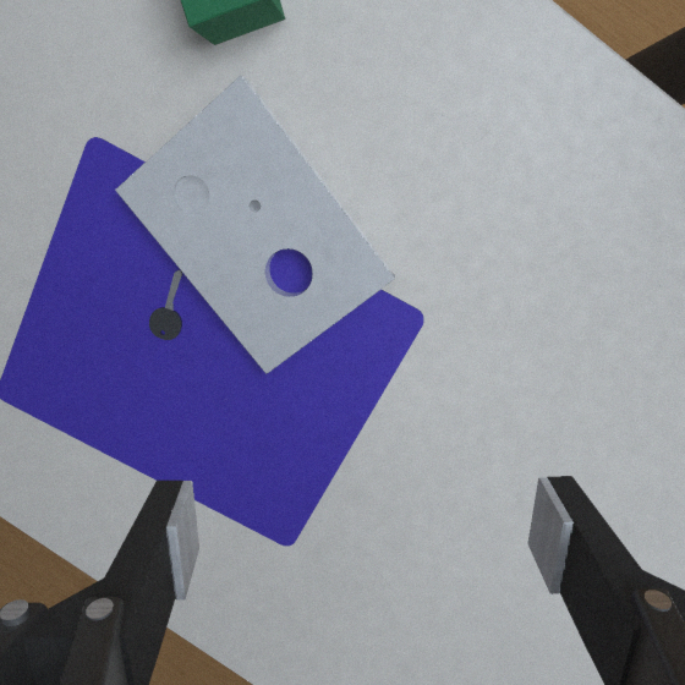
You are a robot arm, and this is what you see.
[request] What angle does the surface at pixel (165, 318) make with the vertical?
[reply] 90 deg
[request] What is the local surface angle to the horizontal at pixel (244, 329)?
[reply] 0 deg
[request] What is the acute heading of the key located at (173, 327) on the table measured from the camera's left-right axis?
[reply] 71 deg
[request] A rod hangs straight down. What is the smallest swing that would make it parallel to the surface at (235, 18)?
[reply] 0 deg
